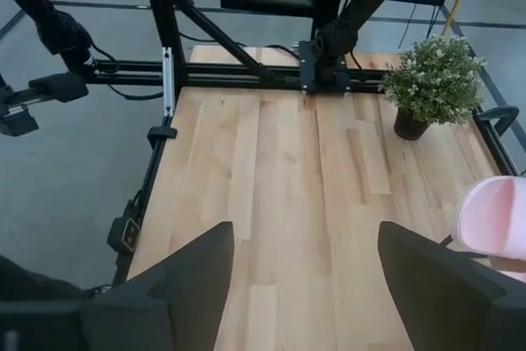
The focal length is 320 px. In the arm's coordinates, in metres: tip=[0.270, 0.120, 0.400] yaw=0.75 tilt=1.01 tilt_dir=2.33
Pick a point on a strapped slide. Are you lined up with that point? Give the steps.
Strapped slide: pixel (524, 217)
Spot straight below the gripper: below the picture
Gap right in the picture ≈ 0.275 m
Gap up in the picture ≈ 0.138 m
Picture right, in the arm's axes = (cos(yaw), sin(yaw)) = (cos(0.75), sin(0.75)) = (0.732, 0.682)
Picture up, in the arm's axes = (-sin(yaw), cos(yaw)) = (-0.682, 0.732)
Move = gap right × picture right + gap up × picture up = 0.275 × (0.732, 0.682) + 0.138 × (-0.682, 0.732) = (0.107, 0.289) m
Goal = tip + move = (0.270, 0.120) + (0.107, 0.289) = (0.377, 0.409) m
Length of the move = √(0.107² + 0.289²) = 0.308 m
Lined up (within 0.02 m)? 0.308 ≥ 0.02, so no
